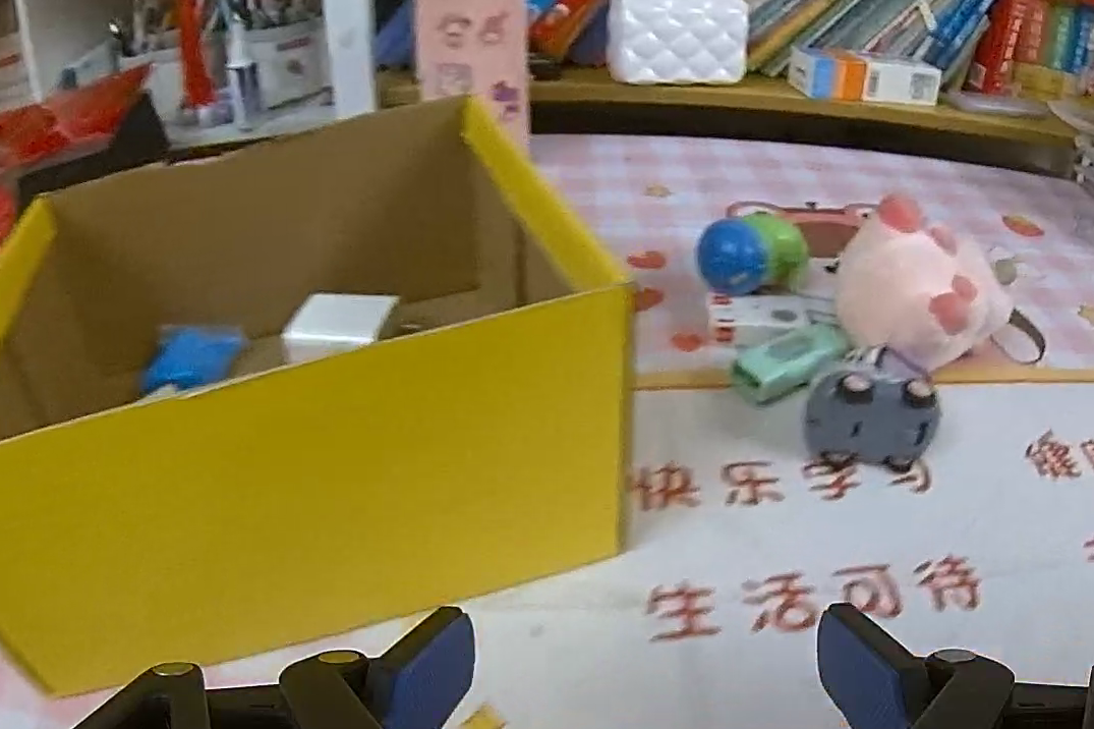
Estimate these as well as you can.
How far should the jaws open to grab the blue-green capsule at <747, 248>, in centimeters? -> 4.2 cm
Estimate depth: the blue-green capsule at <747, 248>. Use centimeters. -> 38.3 cm
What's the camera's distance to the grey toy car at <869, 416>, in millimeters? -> 311 mm
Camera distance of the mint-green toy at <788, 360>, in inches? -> 13.9 in
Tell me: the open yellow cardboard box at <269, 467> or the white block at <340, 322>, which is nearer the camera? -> The open yellow cardboard box
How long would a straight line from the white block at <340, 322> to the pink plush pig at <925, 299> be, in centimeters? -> 27.8 cm
